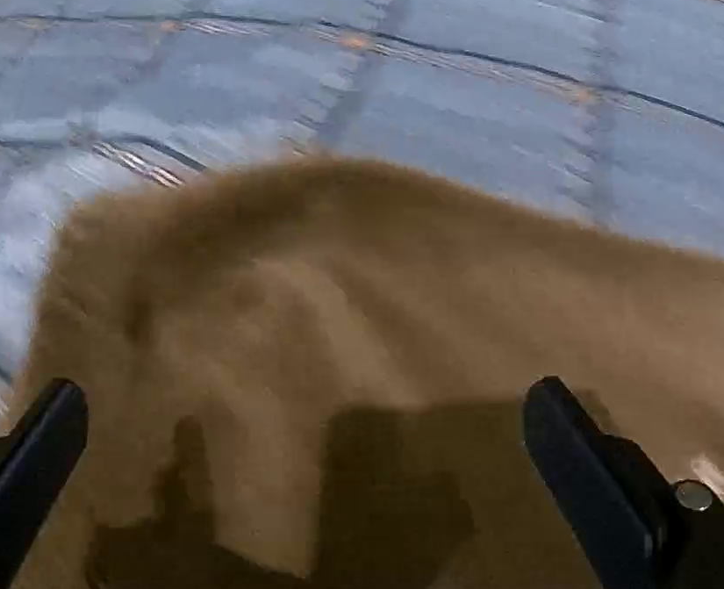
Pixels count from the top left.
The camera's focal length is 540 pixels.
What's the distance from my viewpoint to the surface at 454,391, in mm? 175mm
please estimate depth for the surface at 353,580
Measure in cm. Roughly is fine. 15cm
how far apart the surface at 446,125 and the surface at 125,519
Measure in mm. 219mm
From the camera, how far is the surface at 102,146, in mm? 245mm
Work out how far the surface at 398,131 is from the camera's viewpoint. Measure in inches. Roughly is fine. 10in
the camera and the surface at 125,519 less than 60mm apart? nope
